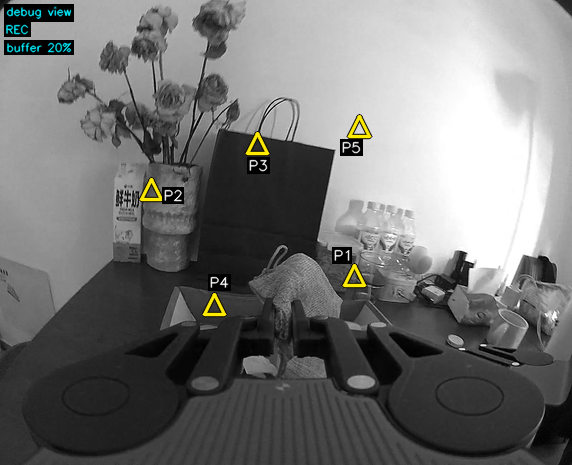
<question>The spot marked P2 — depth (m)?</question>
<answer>0.510</answer>
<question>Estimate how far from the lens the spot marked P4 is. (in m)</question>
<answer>0.401</answer>
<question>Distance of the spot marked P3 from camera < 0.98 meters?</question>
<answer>Yes.</answer>
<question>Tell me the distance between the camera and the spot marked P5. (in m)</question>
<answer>0.629</answer>
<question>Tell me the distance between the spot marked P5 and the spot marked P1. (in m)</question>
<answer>0.381</answer>
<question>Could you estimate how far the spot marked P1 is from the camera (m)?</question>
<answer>0.636</answer>
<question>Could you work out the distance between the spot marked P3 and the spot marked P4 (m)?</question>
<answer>0.330</answer>
